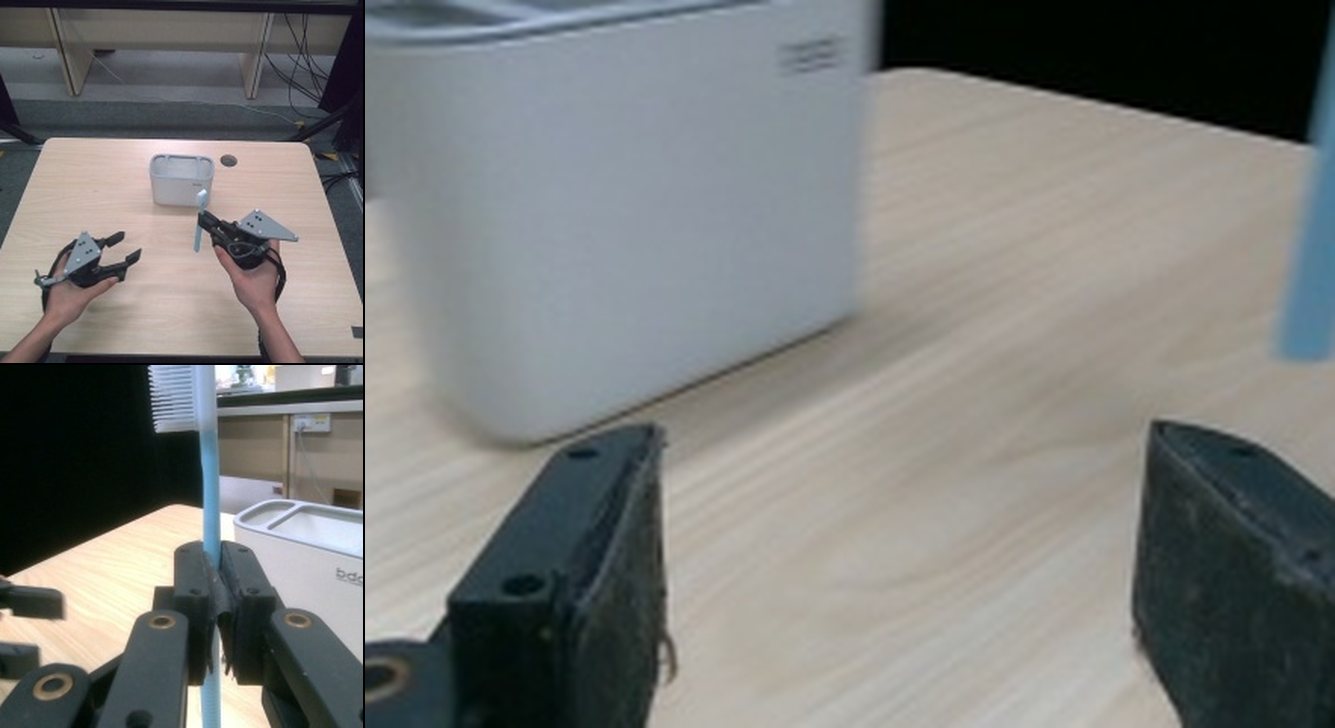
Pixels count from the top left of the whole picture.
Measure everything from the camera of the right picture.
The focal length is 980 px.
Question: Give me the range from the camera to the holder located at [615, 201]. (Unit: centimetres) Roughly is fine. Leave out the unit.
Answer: 26

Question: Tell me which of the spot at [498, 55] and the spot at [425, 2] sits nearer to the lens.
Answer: spot at [498, 55]

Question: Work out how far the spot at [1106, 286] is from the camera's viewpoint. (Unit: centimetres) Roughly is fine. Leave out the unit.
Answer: 38

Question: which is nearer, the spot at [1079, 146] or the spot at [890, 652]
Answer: spot at [890, 652]

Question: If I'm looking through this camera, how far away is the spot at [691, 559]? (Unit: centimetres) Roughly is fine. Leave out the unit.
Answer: 24

